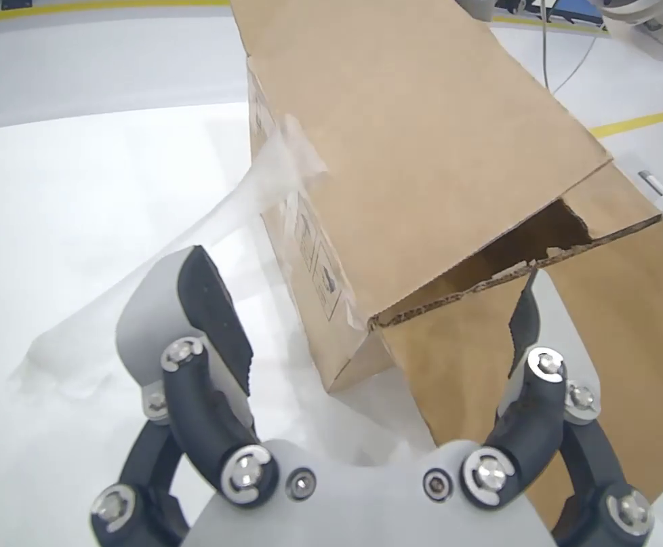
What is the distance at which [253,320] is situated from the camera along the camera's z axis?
1.036 feet

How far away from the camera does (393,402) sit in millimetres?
295

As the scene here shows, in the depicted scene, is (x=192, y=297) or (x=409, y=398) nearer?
(x=192, y=297)

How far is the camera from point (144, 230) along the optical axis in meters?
0.346

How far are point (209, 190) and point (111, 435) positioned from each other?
0.252m

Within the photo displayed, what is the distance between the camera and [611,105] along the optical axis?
2216 millimetres

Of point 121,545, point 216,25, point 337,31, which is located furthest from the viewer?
point 216,25

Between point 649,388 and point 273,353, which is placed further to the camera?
point 273,353

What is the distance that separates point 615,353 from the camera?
0.521 ft

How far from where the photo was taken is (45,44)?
1417 mm

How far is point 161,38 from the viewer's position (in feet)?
5.142

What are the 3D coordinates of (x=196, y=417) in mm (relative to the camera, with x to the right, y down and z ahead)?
(-28, 30, 72)

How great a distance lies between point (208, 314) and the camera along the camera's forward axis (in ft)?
0.326

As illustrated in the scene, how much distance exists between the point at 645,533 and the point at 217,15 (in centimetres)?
236.7

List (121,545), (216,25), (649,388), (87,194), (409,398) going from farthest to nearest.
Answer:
(216,25), (87,194), (409,398), (649,388), (121,545)

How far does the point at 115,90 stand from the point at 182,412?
5.633 feet

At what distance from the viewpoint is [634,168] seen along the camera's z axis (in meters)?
1.819

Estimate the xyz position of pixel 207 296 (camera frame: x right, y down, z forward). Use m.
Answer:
(-0.038, 0.007, 0.104)

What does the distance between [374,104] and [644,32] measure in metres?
0.249

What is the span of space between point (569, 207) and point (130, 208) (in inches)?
16.36

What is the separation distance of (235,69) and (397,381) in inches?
67.99

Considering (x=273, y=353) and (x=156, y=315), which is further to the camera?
(x=273, y=353)

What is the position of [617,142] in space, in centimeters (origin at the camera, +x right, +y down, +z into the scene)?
(199.1, -91.2, 194.1)
